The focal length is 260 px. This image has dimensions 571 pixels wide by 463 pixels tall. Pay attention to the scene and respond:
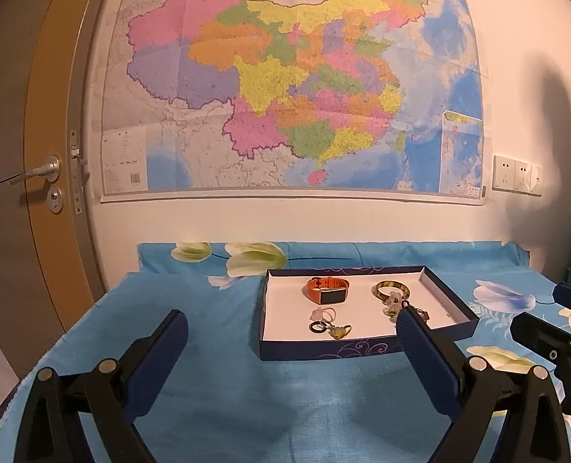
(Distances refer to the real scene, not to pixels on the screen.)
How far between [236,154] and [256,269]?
232 millimetres

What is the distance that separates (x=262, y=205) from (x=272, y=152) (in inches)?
4.25

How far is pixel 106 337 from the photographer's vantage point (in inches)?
10.75

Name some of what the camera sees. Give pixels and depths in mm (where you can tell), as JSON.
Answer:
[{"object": "large colored wall map", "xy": [289, 78], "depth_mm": 439}, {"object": "blue floral cloth", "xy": [221, 407], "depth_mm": 204}, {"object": "shallow dark blue box", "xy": [326, 351], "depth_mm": 270}, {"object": "brown door", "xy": [14, 167]}]

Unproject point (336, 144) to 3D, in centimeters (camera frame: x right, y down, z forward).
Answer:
(9.8, -16.8, 47.8)

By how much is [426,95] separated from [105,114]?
716 mm

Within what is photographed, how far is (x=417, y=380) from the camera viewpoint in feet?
0.746

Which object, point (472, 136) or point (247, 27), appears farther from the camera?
point (472, 136)

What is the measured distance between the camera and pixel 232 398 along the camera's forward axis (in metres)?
0.217

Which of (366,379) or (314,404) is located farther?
(366,379)

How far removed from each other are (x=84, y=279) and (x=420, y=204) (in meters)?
0.739

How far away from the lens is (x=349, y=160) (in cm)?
48.7

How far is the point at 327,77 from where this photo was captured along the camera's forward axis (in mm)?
436

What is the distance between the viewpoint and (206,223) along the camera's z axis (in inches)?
20.62

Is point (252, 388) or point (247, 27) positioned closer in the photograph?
point (252, 388)

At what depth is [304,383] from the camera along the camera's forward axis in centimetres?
24.1

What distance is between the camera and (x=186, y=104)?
0.455 m

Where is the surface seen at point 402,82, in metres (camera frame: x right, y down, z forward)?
(0.239, -0.309, 0.434)
